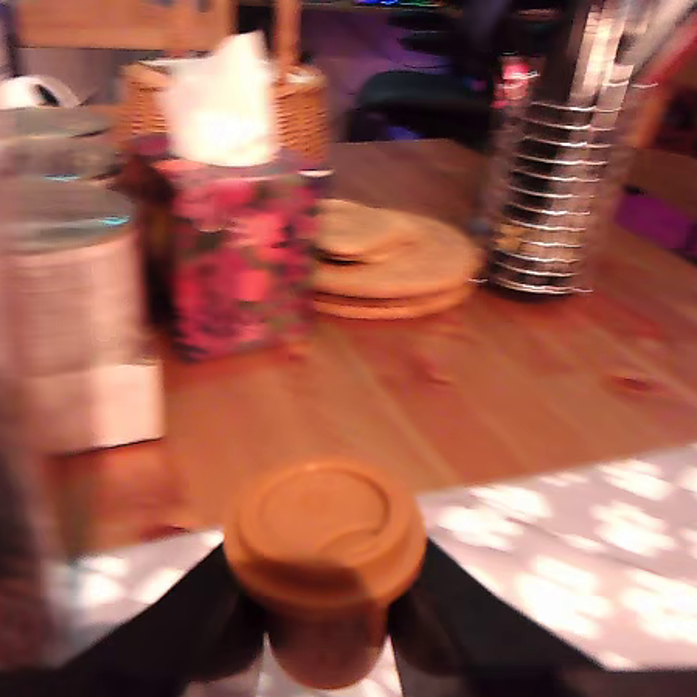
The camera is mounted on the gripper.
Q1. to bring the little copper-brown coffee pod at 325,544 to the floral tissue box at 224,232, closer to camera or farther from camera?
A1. farther

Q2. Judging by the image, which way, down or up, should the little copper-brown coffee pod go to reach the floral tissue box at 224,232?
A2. up

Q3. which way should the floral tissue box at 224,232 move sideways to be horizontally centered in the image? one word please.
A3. right

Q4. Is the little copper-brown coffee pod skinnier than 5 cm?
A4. Yes

